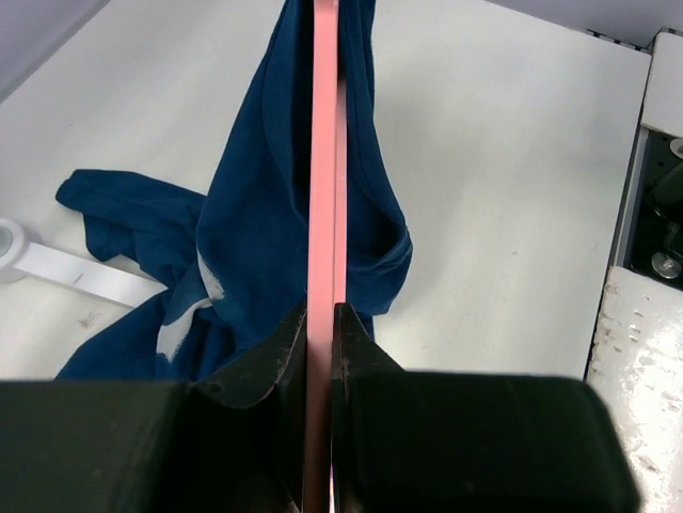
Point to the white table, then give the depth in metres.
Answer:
(502, 214), 0.451 metres

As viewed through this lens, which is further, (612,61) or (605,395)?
(612,61)

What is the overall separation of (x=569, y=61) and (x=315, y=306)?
1.988ft

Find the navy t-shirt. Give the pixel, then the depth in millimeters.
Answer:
(247,236), 307 millimeters

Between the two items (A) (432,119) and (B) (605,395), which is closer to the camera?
(B) (605,395)

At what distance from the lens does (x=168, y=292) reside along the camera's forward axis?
0.37 meters

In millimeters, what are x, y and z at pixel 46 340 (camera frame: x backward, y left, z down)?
(-378, 267, 71)

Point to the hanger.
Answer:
(326, 160)

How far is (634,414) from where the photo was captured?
1.213 feet

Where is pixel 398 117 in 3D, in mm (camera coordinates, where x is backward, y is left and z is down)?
(-499, -73, -175)

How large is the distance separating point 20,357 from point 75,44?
399 millimetres

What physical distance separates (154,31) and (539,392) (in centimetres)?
65.0

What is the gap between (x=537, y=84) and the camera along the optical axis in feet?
1.74

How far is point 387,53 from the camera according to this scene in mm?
542

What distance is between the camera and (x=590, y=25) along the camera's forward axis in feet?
1.98

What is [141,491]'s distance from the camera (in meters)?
0.03

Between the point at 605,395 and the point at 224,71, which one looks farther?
the point at 224,71

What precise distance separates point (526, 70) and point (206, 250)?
0.48m

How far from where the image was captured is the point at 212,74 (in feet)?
1.69

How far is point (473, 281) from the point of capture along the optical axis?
0.42 metres
